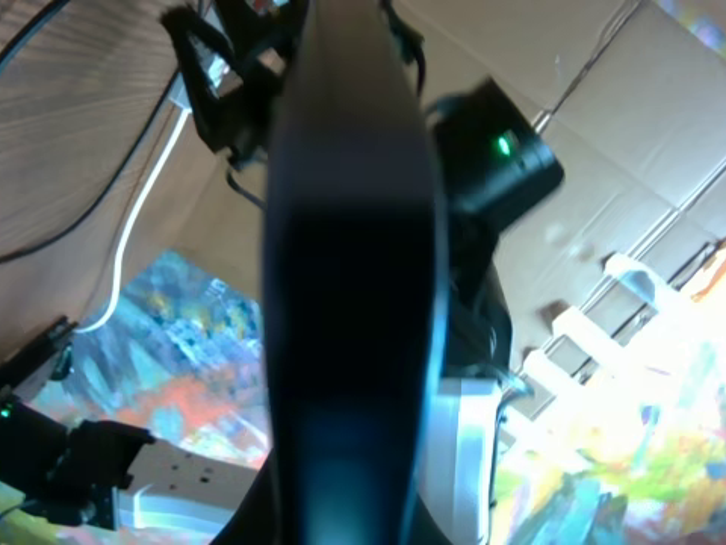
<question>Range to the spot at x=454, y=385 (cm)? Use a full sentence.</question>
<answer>From the viewpoint of this photo, the spot at x=454, y=385 is 31.2cm away.</answer>
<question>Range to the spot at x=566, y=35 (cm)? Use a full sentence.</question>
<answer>From the viewpoint of this photo, the spot at x=566, y=35 is 82.0cm away.</answer>
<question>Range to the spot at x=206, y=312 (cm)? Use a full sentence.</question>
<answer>From the viewpoint of this photo, the spot at x=206, y=312 is 102.8cm away.</answer>
